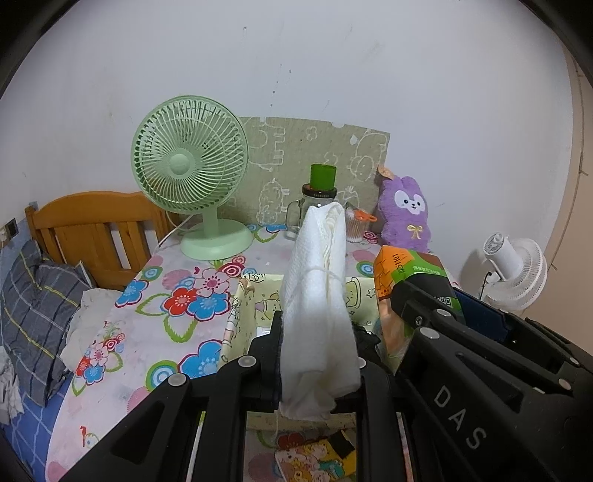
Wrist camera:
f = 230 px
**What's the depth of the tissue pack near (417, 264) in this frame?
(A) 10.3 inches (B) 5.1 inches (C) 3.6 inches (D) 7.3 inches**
(B)

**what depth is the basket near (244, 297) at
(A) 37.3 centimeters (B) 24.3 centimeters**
(B)

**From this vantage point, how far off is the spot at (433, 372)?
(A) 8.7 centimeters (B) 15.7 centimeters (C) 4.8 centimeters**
(C)

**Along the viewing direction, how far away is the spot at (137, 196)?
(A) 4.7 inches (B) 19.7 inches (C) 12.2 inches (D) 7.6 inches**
(B)

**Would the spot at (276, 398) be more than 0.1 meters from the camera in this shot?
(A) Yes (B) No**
(B)

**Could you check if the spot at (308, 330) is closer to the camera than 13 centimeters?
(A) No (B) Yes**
(B)

